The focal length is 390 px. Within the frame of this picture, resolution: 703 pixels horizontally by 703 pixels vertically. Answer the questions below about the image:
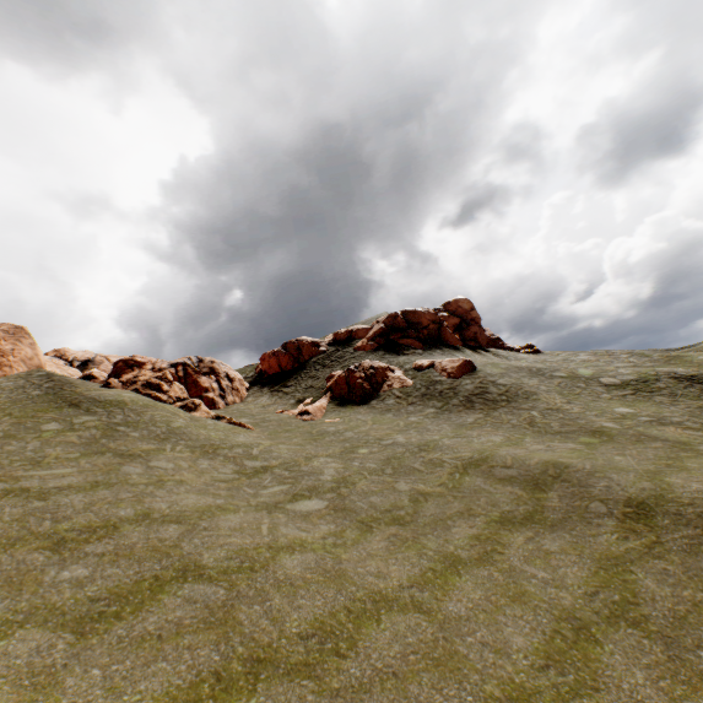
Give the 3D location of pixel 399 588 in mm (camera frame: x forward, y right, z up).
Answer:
(10014, 1156, -5859)

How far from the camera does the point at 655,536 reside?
11.8 metres

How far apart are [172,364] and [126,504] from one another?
2537 centimetres

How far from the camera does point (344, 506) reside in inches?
579

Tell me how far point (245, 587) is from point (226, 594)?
1.58 ft

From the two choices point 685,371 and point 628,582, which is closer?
point 628,582

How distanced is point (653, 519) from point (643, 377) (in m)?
21.2

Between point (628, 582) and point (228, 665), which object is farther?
point (628, 582)

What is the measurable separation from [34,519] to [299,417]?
19547 millimetres

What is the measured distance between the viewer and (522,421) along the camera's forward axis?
23.8 metres

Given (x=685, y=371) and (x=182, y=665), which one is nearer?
(x=182, y=665)

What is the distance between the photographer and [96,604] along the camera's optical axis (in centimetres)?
826

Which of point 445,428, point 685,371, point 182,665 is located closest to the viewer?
point 182,665

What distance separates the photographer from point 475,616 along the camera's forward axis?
30.1 ft

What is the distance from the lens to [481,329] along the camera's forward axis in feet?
169

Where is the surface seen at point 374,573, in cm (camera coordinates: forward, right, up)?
(1057, 58, -583)

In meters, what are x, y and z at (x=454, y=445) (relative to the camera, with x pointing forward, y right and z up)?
(20.37, 5.18, -4.79)

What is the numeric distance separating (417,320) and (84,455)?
110 ft

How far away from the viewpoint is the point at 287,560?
10.7 meters

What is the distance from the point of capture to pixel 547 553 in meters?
11.6

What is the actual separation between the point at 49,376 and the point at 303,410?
60.3 ft

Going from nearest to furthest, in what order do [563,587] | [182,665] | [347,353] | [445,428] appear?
1. [182,665]
2. [563,587]
3. [445,428]
4. [347,353]

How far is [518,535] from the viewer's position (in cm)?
1263
